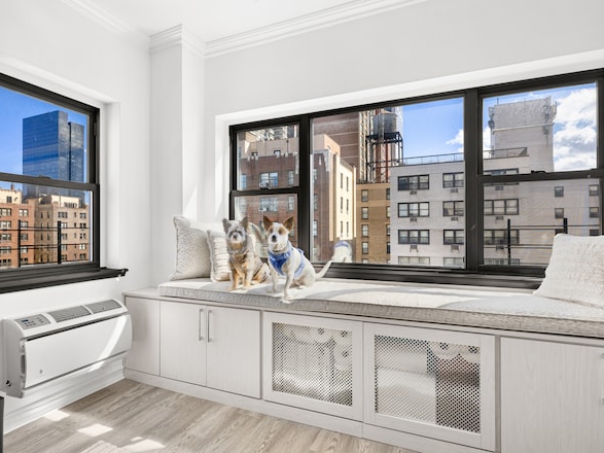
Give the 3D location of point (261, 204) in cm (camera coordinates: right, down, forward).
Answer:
(-35, -19, 311)

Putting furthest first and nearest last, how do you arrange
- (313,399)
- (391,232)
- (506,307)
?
(391,232) → (313,399) → (506,307)

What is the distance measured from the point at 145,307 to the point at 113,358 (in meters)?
0.39

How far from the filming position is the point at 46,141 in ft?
7.94

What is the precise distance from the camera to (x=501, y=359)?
169 cm

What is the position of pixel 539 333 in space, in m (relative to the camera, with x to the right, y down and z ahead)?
(1.06, 0.48, 1.64)

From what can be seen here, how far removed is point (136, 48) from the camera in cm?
286

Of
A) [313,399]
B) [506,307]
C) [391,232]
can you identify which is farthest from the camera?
[391,232]

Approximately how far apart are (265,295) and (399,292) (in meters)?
0.79

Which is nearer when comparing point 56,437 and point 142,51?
point 56,437

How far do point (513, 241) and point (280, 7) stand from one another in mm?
2228

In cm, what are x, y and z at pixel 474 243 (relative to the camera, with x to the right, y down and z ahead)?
(114, 11, 242)

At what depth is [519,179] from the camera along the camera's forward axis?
233cm

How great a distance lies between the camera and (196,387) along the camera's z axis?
7.92ft

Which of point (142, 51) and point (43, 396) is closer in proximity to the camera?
point (43, 396)

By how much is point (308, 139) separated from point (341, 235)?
2.69 feet

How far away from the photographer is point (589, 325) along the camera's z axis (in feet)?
5.09

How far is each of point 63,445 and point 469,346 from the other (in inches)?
84.2

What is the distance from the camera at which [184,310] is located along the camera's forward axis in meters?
2.45

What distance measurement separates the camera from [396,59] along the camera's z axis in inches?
96.8

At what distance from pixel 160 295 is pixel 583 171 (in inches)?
112

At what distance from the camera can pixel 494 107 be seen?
242 centimetres

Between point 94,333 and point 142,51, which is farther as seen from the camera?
point 142,51
